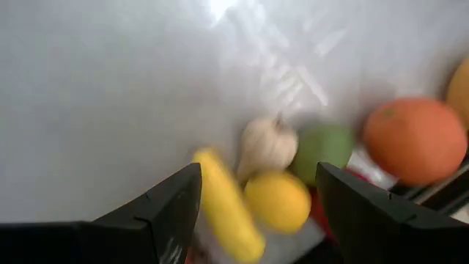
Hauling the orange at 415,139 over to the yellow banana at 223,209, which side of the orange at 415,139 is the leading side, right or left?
left
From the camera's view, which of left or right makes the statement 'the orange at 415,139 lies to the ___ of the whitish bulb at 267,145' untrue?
left
